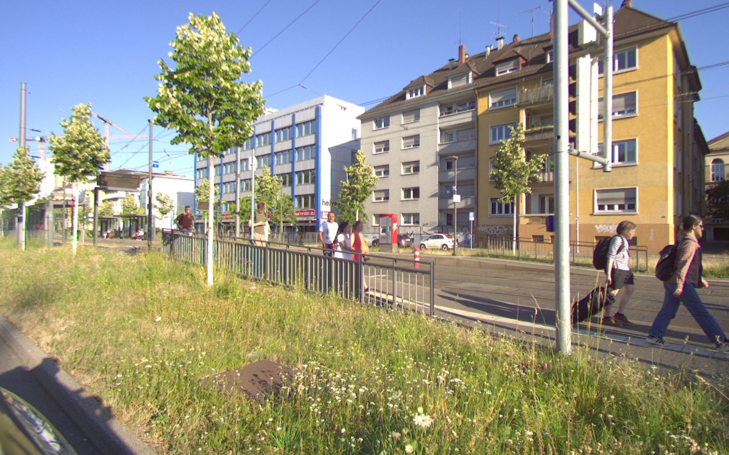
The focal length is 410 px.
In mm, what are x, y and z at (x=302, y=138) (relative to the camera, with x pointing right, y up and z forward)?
(-8743, 12163, 57397)

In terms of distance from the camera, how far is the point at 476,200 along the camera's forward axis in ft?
129

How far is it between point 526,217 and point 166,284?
30.4 meters

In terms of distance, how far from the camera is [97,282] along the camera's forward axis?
904cm

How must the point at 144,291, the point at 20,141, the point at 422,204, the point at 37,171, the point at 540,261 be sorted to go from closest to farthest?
1. the point at 144,291
2. the point at 540,261
3. the point at 37,171
4. the point at 20,141
5. the point at 422,204

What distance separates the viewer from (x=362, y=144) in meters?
49.3

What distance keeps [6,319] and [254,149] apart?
5.37 metres

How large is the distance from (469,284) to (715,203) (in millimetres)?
80846

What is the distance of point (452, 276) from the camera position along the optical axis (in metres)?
12.8

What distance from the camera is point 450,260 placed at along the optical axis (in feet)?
53.9

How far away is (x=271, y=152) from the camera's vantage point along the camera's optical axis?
203 ft

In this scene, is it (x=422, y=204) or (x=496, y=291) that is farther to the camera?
(x=422, y=204)

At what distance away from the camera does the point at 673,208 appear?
2905cm

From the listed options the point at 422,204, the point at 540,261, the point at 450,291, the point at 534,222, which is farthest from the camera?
the point at 422,204

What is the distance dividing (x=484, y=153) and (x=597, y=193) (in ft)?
36.7

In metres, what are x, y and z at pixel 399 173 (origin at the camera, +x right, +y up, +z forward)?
(3.87, 5.81, 45.57)

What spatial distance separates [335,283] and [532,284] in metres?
6.09

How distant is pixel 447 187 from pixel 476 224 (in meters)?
5.55

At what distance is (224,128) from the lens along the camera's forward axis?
26.8 feet

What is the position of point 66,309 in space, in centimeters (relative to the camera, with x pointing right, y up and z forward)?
(-486, -130, 674)

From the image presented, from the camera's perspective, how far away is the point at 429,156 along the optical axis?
42.9 m

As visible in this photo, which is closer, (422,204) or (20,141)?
(20,141)

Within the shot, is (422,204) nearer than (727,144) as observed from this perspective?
Yes
